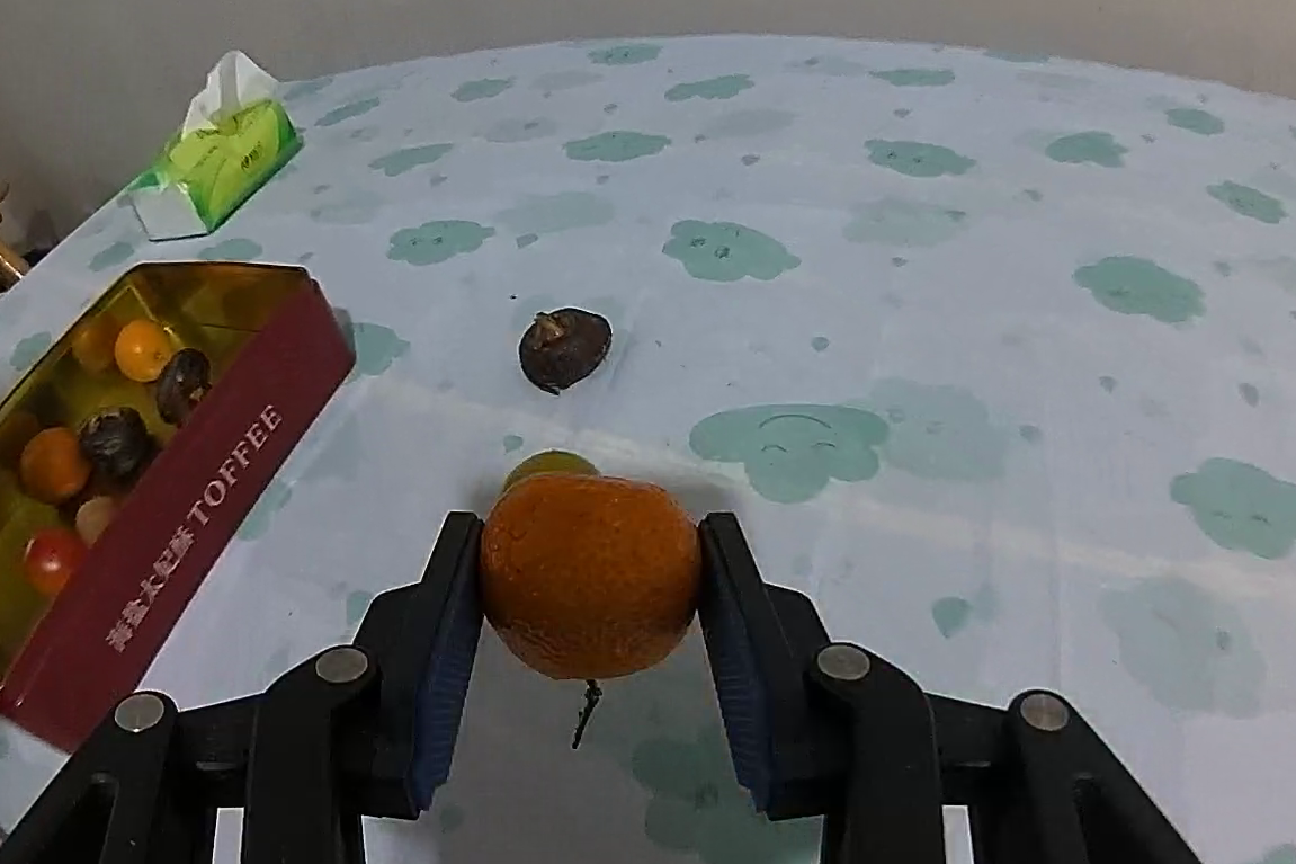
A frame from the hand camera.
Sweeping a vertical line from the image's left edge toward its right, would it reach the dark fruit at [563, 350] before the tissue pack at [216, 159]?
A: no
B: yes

A

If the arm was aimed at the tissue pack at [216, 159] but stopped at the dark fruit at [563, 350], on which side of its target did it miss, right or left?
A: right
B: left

A

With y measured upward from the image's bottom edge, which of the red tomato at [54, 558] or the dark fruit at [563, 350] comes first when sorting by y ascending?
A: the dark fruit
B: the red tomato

B

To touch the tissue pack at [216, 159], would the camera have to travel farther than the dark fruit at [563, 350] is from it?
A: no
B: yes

B

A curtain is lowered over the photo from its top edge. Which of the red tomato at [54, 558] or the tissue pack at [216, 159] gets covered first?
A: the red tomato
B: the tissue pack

B

